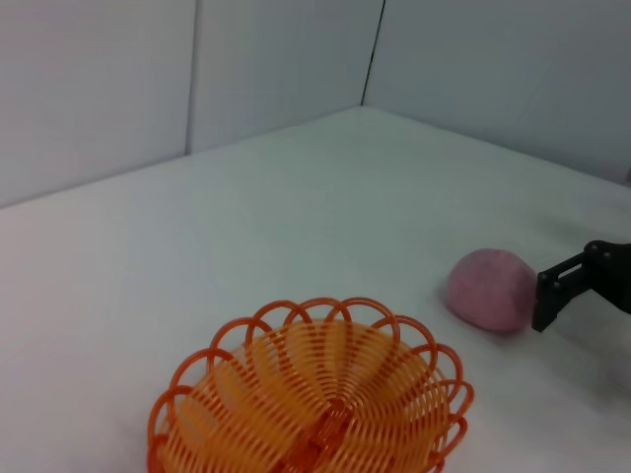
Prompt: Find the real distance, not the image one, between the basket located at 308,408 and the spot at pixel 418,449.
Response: 6.3 centimetres

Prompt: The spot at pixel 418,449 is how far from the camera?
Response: 26.7 centimetres

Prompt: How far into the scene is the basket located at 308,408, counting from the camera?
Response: 30.6 centimetres

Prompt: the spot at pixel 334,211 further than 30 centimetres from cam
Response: yes

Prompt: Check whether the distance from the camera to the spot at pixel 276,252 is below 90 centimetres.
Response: yes

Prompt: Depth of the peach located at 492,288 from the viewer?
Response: 39.6 centimetres

